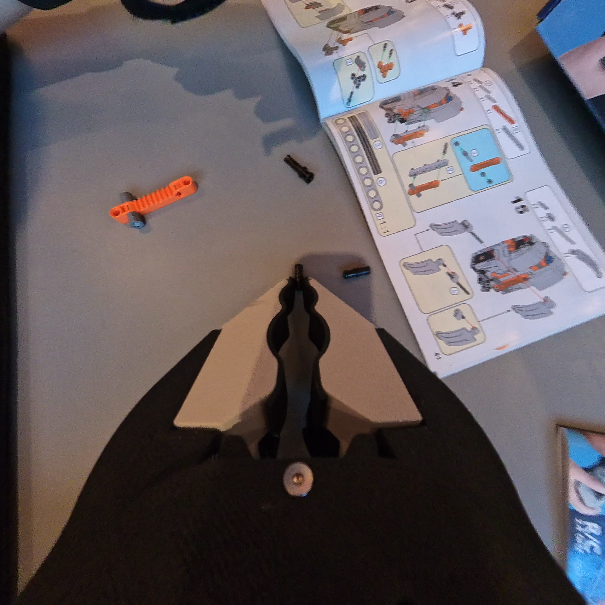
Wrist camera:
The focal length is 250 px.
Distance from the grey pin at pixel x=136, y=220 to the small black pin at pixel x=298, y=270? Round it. 11 cm
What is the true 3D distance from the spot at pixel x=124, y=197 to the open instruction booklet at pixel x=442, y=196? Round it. 20 cm
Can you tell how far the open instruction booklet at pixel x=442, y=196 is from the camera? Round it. 16 cm
